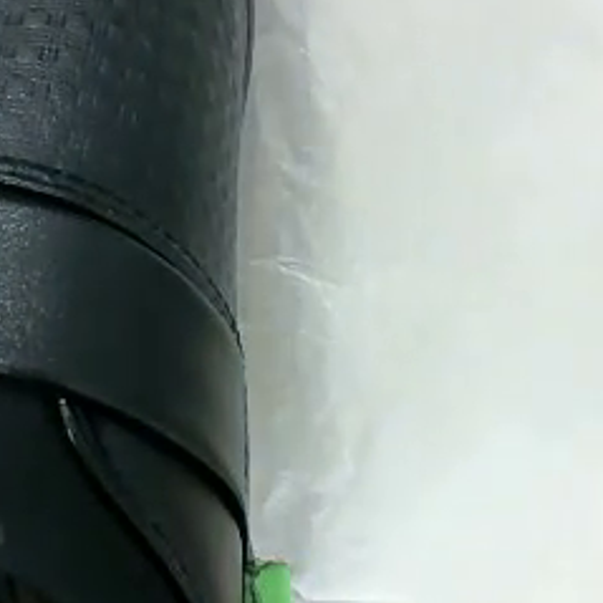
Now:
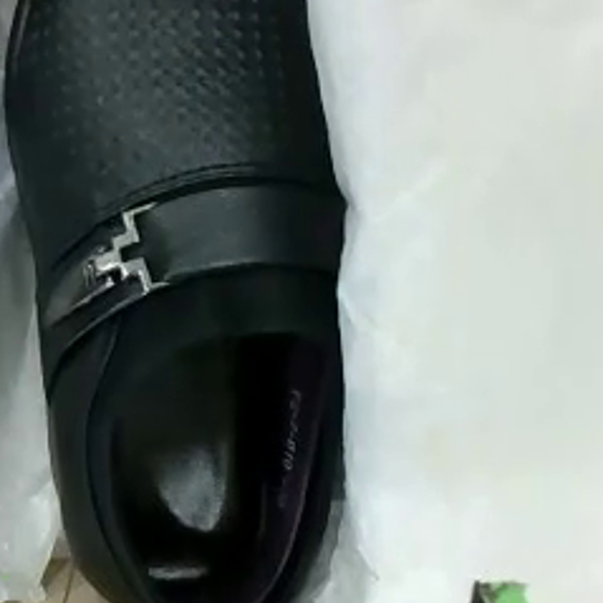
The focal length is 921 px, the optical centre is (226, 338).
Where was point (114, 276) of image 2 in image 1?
moved
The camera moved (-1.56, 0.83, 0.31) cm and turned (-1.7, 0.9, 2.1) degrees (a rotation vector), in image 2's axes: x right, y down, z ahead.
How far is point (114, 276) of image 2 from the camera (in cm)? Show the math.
Same point in image 1: it moved, so can't triangulate
Estimated depth ≈ 18.5 cm
